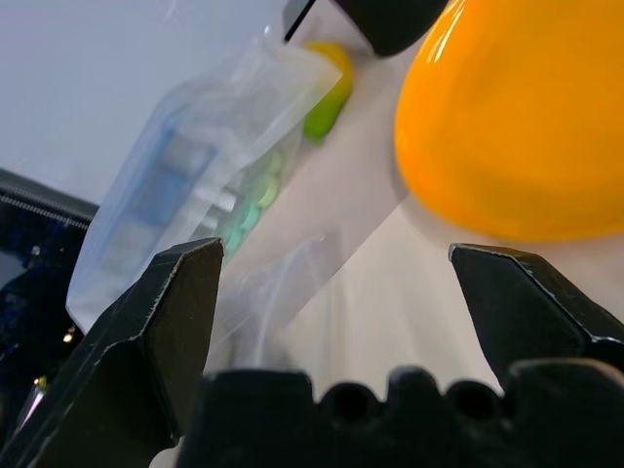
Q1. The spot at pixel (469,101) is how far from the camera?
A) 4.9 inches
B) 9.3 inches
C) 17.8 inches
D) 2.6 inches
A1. B)

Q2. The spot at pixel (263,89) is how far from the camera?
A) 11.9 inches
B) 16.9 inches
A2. A)

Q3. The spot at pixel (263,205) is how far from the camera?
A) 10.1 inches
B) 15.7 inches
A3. B)

